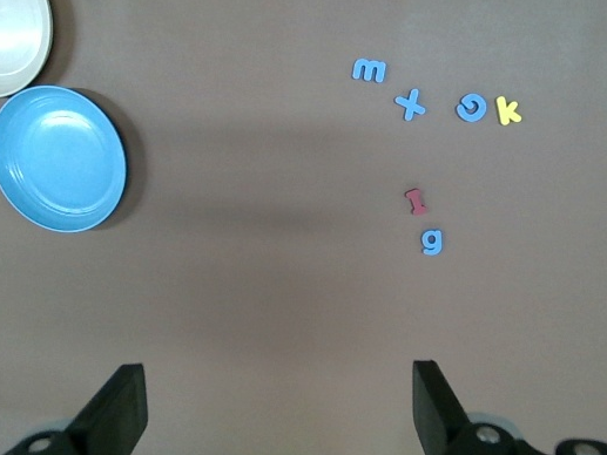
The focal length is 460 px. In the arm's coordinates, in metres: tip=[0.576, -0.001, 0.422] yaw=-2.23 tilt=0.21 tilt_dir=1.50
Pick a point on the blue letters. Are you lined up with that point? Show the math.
Blue letters: at (407, 103)
Where the gripper would land: (356, 174)
Error right in the image ≈ 0.061 m
Error up in the image ≈ 0.086 m
Image right, in the arm's axes = (cos(yaw), sin(yaw)) = (cos(-2.23), sin(-2.23)) = (-0.612, -0.790)
Image up, in the arm's axes = (-sin(yaw), cos(yaw)) = (0.790, -0.612)
Move = error right × image right + error up × image up = 0.061 × (-0.612, -0.790) + 0.086 × (0.790, -0.612) = (0.031, -0.101) m
Goal = tip + move = (0.576, -0.001) + (0.031, -0.101) = (0.607, -0.102) m
Distance to move = √(0.031² + (-0.101)²) = 0.106 m
Lined up (within 0.02 m)? 0.106 ≥ 0.02, so no
